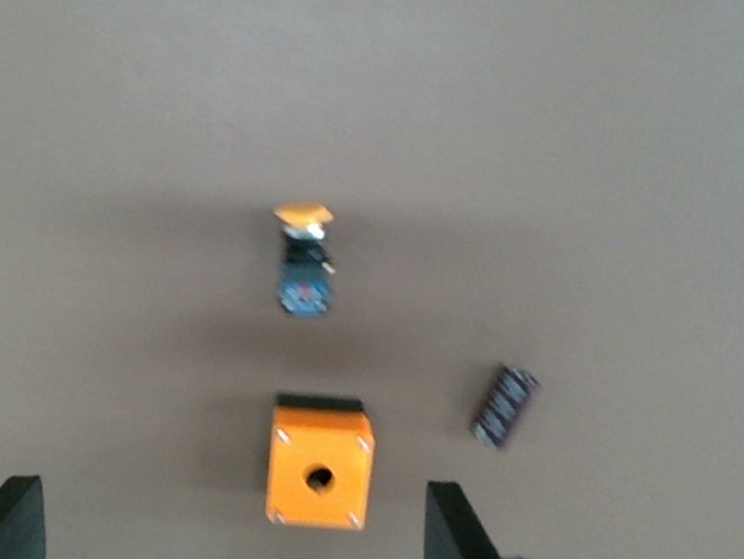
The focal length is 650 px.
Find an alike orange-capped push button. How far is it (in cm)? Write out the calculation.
Position in the image: (322, 435)
Edges: (316, 526), (326, 397)
Apparent span = sqrt((326 - 316)^2 + (526 - 397)^2) = 129 px
Physical span: about 9.8 cm
Distance = focal length * physical span / apparent span = 650 * 9.8 / 129 = 49.4 cm
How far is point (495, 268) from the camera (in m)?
0.507
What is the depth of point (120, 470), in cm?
55.1
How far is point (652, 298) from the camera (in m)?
0.512
